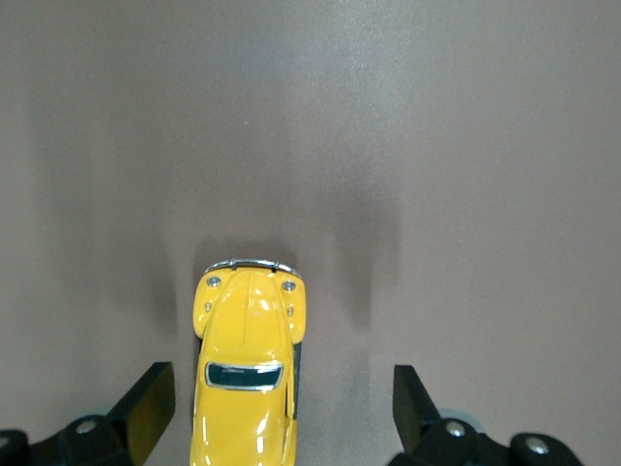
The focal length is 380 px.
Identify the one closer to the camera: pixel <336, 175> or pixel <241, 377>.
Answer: Pixel <241, 377>.
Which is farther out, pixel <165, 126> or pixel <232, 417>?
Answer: Pixel <165, 126>.
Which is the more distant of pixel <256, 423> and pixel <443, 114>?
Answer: Pixel <443, 114>.
